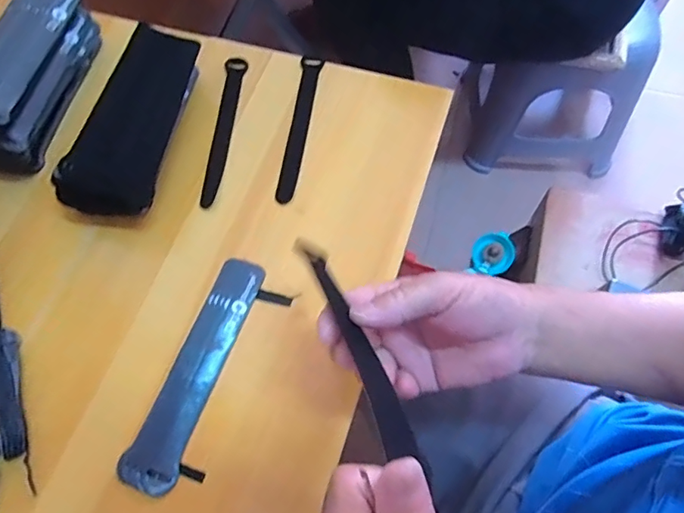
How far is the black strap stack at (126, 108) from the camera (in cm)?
50.2
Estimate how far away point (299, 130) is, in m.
0.54
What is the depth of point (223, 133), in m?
0.53
